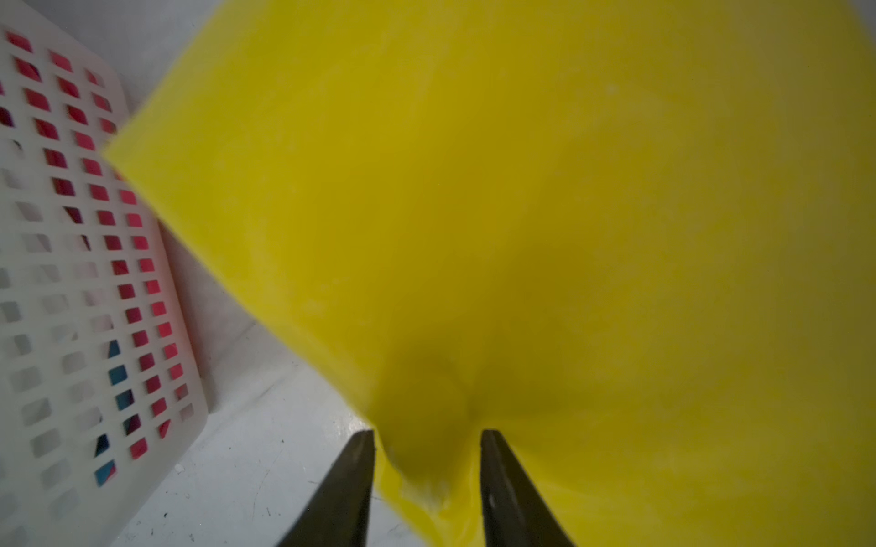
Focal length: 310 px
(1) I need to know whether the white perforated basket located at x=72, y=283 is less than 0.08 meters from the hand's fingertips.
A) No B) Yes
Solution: A
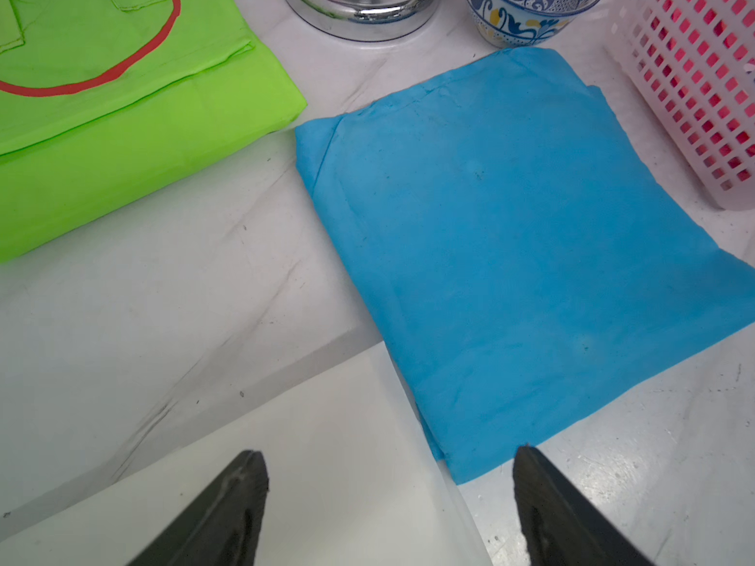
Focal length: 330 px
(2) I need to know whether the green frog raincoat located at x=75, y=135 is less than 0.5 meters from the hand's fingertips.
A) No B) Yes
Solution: B
